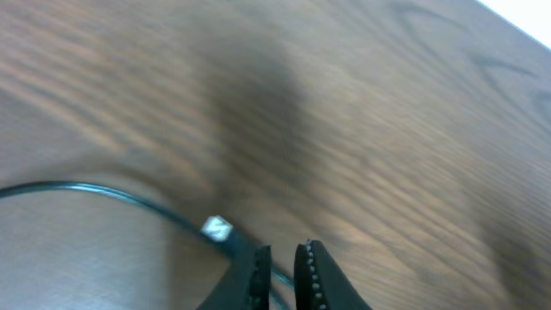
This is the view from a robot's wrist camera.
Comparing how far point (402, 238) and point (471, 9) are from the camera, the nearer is point (402, 238).
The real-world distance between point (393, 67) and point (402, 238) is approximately 157 mm.
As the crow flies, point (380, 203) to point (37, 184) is 223 mm.
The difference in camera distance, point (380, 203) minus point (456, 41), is -95 mm.
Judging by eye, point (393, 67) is 285 mm from the camera.
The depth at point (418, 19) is 320 mm.
